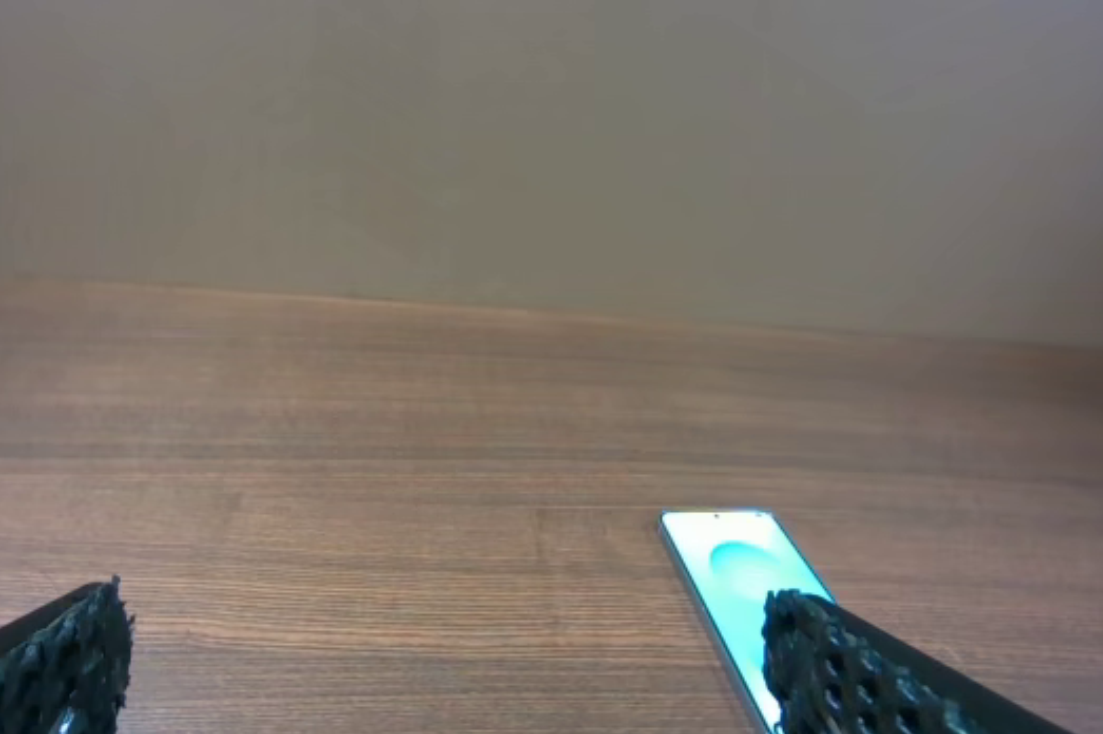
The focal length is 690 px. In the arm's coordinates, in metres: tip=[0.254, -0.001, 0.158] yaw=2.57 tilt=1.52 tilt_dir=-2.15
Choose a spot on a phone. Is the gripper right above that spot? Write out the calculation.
Phone: pixel (739, 557)
Going straight down, the gripper lands: below the image
Offset right in the image ~ 0.163 m
Offset up in the image ~ 0.201 m
Image right, in the arm's axes = (cos(yaw), sin(yaw)) = (cos(2.57), sin(2.57)) = (-0.841, 0.541)
Image up, in the arm's axes = (-sin(yaw), cos(yaw)) = (-0.541, -0.841)
Move = offset right * image right + offset up * image up = 0.163 * (-0.841, 0.541) + 0.201 * (-0.541, -0.841) = (-0.246, -0.081) m
New position = tip + move = (0.254, -0.001) + (-0.246, -0.081) = (0.008, -0.082) m
Distance to move = sqrt((-0.246)**2 + (-0.081)**2) = 0.259 m
Lined up (within 0.02 m)? 0.259 >= 0.02, so no
